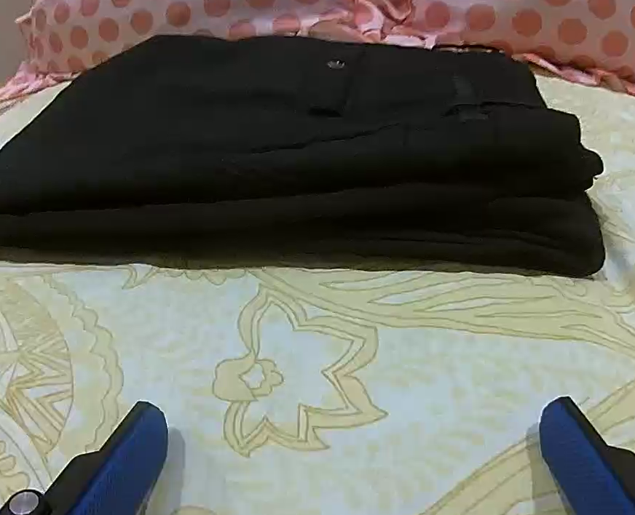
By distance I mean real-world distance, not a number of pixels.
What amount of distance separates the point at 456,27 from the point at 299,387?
0.382 meters

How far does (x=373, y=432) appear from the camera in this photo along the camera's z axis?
0.367 feet

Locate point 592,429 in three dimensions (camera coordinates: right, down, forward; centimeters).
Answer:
(6.3, 3.9, 8.4)

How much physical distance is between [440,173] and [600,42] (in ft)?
1.087

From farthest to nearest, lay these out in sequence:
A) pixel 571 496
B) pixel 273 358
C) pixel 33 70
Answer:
pixel 33 70, pixel 273 358, pixel 571 496

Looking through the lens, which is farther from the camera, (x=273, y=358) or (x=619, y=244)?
(x=619, y=244)

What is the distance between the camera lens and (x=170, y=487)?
102 millimetres

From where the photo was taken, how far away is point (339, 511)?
0.095m

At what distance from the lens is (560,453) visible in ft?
0.293

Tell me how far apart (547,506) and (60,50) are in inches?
23.57

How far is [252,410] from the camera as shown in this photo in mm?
119

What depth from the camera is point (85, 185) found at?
0.542 ft

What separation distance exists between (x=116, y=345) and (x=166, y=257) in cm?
4.6

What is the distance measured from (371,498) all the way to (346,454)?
1.4 centimetres

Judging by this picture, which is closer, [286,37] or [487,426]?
[487,426]

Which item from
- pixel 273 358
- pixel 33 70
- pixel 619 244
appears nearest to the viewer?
pixel 273 358

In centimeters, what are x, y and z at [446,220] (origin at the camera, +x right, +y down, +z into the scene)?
(4.6, -1.3, 15.6)

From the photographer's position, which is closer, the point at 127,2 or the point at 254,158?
the point at 254,158

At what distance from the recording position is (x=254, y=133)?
189 mm

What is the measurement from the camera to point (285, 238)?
16.4 centimetres

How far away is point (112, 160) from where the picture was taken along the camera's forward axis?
0.585 ft

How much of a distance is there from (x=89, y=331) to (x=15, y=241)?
83mm

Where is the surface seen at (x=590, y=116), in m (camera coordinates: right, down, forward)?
(0.197, -0.106, 0.275)
